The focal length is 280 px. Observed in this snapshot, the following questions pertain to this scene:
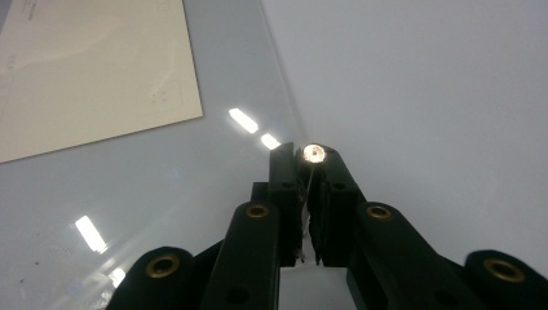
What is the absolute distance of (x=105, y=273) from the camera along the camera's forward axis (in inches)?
4.69

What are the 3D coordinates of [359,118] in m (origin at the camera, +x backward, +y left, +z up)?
(-0.161, -0.049, 0.021)

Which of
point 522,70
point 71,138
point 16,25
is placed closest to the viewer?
point 71,138

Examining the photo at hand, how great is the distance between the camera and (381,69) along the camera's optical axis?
0.597 feet

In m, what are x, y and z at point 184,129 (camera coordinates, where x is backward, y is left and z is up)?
(-0.158, 0.050, 0.014)

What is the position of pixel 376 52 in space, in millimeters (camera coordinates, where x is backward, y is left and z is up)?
(-191, -70, 70)

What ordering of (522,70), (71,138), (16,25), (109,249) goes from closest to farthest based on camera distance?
(109,249) < (71,138) < (522,70) < (16,25)

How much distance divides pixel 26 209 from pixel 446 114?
227 mm

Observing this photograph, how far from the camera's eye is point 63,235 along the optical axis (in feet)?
0.420

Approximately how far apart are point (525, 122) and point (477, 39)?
0.245 feet

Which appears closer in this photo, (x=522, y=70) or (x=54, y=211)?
(x=54, y=211)

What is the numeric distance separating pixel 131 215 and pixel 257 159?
0.066m

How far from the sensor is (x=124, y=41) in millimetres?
201

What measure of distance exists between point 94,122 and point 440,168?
19.2cm

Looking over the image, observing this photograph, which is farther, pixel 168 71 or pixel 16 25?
pixel 16 25

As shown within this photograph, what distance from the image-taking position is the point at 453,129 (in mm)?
155

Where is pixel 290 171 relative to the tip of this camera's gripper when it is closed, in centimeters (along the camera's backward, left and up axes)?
(2.4, 0.4, 0.1)

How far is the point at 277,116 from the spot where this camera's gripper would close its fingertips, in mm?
57

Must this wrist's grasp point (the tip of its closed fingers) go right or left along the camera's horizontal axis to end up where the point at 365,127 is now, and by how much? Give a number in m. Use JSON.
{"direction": "right", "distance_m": 0.042}

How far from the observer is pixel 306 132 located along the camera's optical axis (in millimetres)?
156

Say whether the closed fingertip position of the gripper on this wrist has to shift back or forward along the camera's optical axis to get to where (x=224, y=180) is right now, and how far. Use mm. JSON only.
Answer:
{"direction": "forward", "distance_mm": 29}

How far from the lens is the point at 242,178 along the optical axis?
14.1 cm

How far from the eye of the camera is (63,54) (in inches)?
7.69

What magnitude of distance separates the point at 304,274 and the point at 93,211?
103 mm

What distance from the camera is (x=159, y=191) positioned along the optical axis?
13.9 cm

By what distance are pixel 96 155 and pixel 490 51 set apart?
257 millimetres
